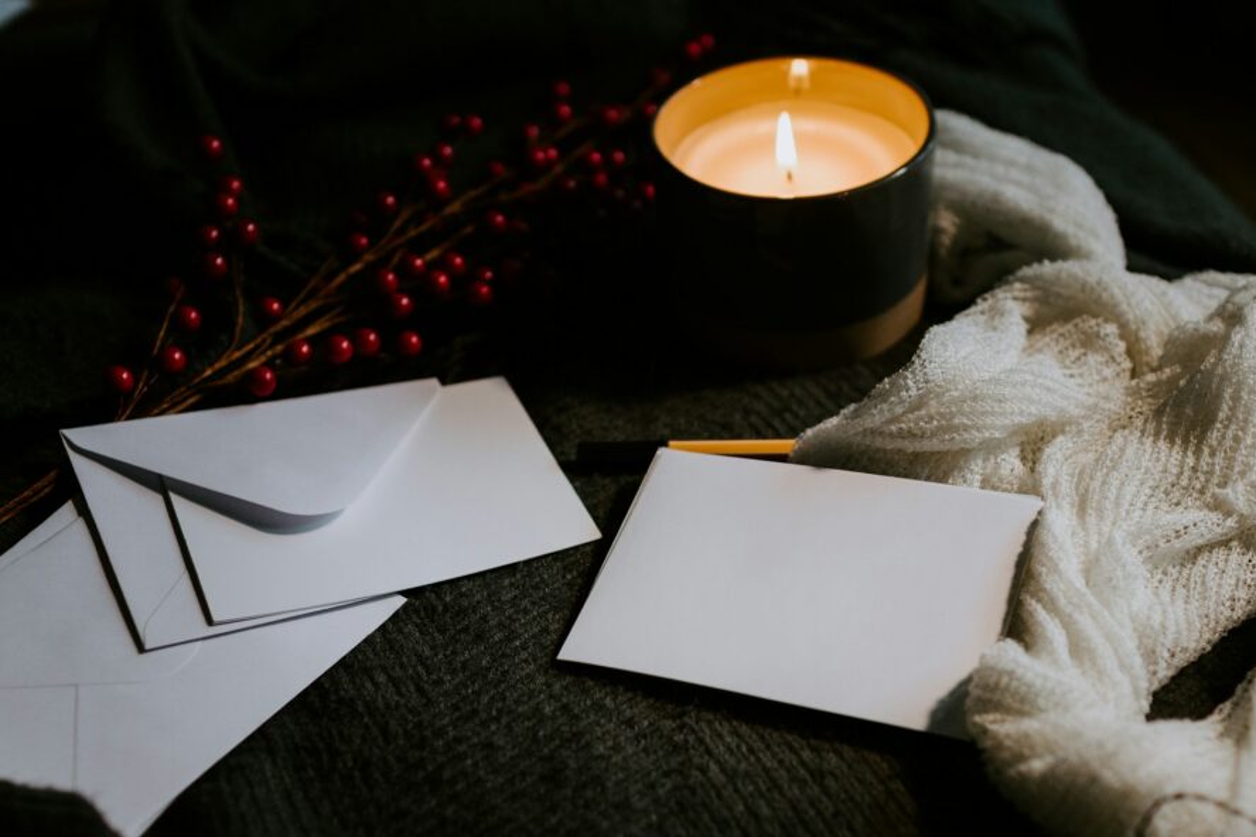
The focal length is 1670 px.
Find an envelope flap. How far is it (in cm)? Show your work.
Position in the image: (266, 448)
Edges: (75, 448), (406, 437)
Apparent size = sqrt((406 - 75)**2 + (448 - 437)**2) = 331 px
True size ~ 11.3 cm
Distance from the camera = focal length * true size / apparent size = 1670 * 11.3 / 331 = 57.0 cm
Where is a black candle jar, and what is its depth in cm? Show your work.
Position in the image: (809, 235)
Edges: (784, 58), (812, 365)
Apparent size = sqrt((812 - 784)**2 + (365 - 58)**2) = 308 px
True size ~ 11.1 cm
Distance from the camera = focal length * true size / apparent size = 1670 * 11.1 / 308 = 60.2 cm
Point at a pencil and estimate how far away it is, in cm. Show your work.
Position in the image: (681, 444)
Edges: (577, 453), (794, 444)
Apparent size = sqrt((794 - 577)**2 + (453 - 444)**2) = 217 px
True size ~ 7.6 cm
Distance from the camera = focal length * true size / apparent size = 1670 * 7.6 / 217 = 58.5 cm
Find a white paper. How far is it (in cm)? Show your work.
Position in the image: (806, 584)
Edges: (594, 584), (1012, 584)
Apparent size = 1012 - 594 = 418 px
True size ~ 13.3 cm
Distance from the camera = focal length * true size / apparent size = 1670 * 13.3 / 418 = 53.1 cm
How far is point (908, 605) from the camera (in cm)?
52.3
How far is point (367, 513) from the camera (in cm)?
56.8
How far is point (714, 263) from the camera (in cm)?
58.5
